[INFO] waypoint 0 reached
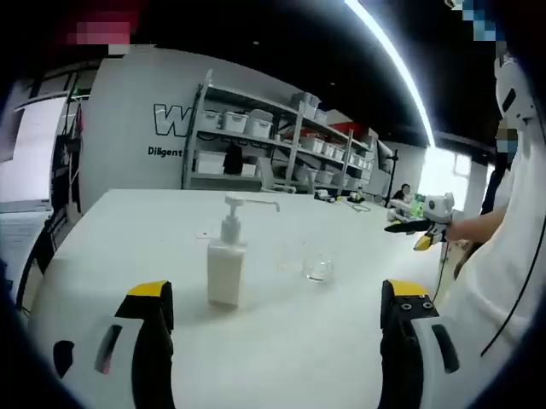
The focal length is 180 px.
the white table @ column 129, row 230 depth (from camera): 0.4 meters
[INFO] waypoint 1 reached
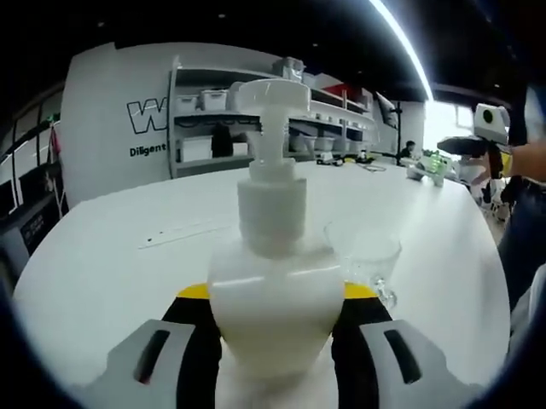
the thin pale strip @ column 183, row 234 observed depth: 0.3 meters
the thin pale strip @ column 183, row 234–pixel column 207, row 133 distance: 2.6 meters
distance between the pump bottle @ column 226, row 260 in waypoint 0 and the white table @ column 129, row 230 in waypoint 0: 0.4 meters
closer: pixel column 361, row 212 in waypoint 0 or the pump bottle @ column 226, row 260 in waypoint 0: The pump bottle @ column 226, row 260 in waypoint 0
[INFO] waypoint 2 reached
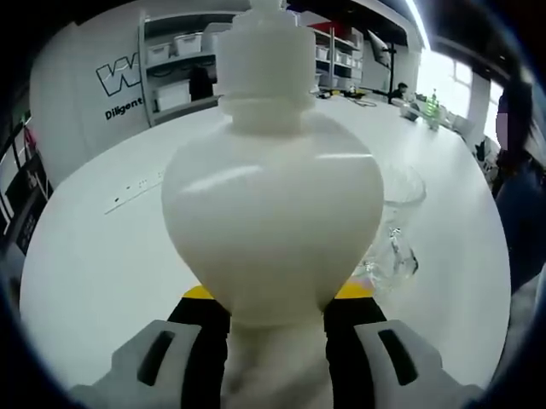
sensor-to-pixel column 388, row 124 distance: 0.6 meters
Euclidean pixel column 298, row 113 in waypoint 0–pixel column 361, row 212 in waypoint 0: 2.0 meters
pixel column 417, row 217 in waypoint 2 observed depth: 0.2 meters
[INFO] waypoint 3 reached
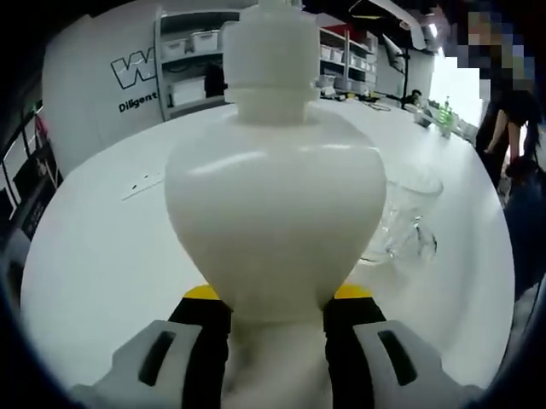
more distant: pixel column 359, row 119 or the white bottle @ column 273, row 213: Pixel column 359, row 119
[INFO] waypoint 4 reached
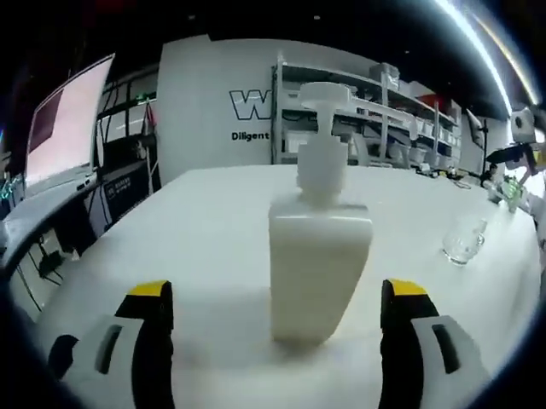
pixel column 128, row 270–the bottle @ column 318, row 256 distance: 0.3 meters
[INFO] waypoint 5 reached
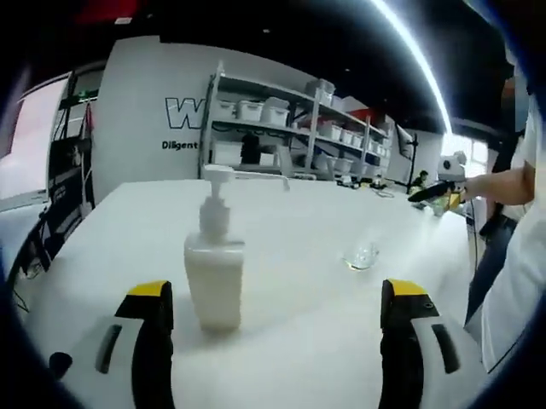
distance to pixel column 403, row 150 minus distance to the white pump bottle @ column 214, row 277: 1.5 meters
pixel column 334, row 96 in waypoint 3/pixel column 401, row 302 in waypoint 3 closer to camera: Pixel column 401, row 302 in waypoint 3
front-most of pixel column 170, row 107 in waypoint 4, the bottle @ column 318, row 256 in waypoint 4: The bottle @ column 318, row 256 in waypoint 4
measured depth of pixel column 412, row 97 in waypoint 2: 2.9 meters
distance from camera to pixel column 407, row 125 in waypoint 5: 4.1 meters
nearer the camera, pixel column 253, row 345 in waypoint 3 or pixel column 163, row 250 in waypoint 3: Pixel column 253, row 345 in waypoint 3
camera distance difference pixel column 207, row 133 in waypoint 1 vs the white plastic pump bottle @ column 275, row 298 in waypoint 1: 2.4 meters
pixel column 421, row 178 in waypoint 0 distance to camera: 4.0 meters
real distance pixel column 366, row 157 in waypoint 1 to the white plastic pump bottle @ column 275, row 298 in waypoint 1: 1.4 meters
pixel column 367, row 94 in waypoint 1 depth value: 3.8 meters
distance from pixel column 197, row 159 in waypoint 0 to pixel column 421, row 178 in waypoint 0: 5.6 meters
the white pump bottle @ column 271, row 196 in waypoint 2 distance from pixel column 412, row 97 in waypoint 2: 5.1 meters
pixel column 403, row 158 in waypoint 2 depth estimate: 0.3 meters
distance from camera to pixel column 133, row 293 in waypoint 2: 0.1 meters
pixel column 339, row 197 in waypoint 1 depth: 0.5 meters
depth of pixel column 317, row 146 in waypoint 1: 3.1 meters
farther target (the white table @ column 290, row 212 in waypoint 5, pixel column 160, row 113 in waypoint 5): Pixel column 160, row 113 in waypoint 5
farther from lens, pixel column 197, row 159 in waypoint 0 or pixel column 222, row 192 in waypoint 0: Pixel column 197, row 159 in waypoint 0
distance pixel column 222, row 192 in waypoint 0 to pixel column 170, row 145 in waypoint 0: 2.1 meters
